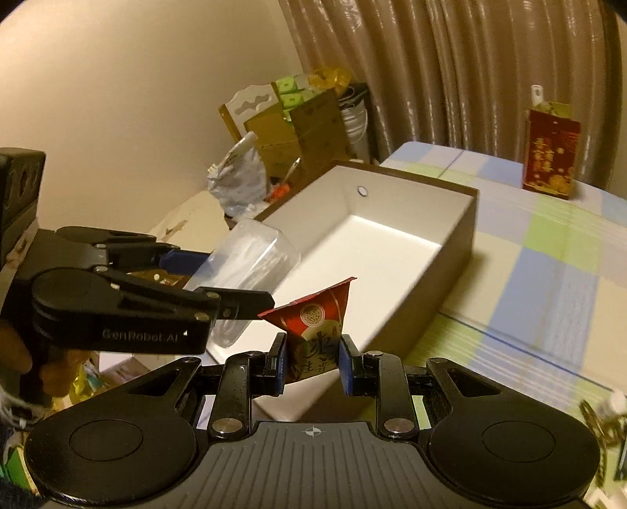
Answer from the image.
Question: What distance is there between the point at [425, 147] and the red pyramid-shaped packet at [317, 319]? No need to be exact.
Answer: Approximately 69 cm

Question: Estimate the camera's range to the red pyramid-shaped packet at [317, 319]. No need to be exact.
Answer: Approximately 12 cm

Question: How far is the point at [425, 147] from where the picture was taken? No need to be exact.
Answer: Approximately 65 cm

Question: Depth check: is the point at [155, 166] in front of the point at [410, 239] from the camera's point of view?
Answer: No

Question: Give the depth of the point at [122, 152] relative to the camera. No need to be exact.
Answer: Approximately 120 cm

